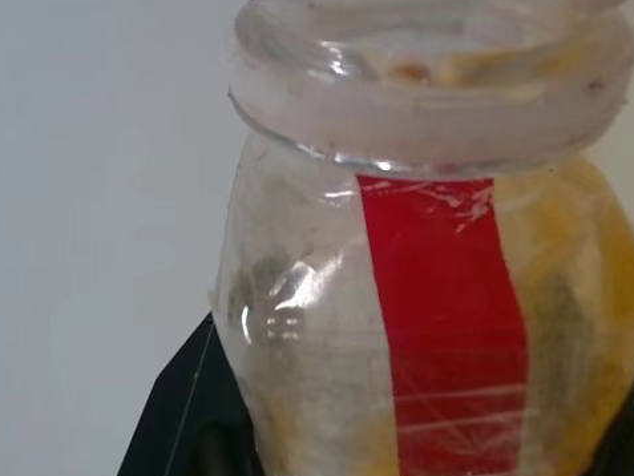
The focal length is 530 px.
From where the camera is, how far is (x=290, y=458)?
65mm

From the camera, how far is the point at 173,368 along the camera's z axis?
0.074m

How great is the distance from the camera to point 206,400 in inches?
2.60

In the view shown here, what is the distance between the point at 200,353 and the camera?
73 mm

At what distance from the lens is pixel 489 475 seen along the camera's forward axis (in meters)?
0.063

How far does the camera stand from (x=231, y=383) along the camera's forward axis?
67mm
